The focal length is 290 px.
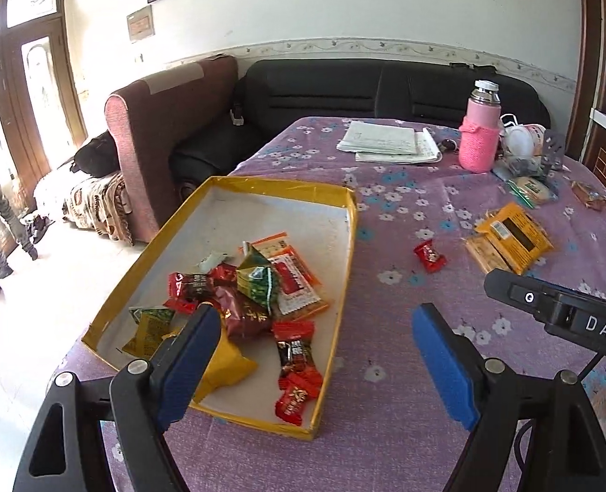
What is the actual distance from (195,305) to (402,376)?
0.703ft

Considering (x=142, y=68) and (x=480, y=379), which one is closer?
(x=480, y=379)

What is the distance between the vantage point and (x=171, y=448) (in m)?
0.184

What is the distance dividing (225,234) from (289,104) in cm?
140.4

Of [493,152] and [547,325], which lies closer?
[547,325]

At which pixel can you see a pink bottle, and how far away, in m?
(480, 128), 0.441 m

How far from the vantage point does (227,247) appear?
14.64 inches

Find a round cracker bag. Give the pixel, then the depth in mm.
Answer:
(532,189), 422 mm

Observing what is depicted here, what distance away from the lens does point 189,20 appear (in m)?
1.540

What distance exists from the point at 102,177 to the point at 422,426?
6.679ft

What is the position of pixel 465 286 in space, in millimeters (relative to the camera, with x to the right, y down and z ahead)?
(193, 51, 304)

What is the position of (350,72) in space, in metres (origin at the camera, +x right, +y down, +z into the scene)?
(0.255, -0.963, 1.390)

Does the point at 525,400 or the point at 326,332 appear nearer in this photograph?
the point at 525,400

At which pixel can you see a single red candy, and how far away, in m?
[430,255], 0.328 m

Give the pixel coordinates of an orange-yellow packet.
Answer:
(515, 238)

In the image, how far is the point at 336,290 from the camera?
314 millimetres

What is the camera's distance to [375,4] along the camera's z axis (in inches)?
48.55

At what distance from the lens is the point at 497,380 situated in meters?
0.063

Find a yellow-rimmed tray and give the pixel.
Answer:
[347,269]

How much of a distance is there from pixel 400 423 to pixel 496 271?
148mm

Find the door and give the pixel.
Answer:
(15, 82)

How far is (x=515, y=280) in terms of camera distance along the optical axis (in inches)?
5.30

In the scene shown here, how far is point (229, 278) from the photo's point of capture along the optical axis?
1.016ft
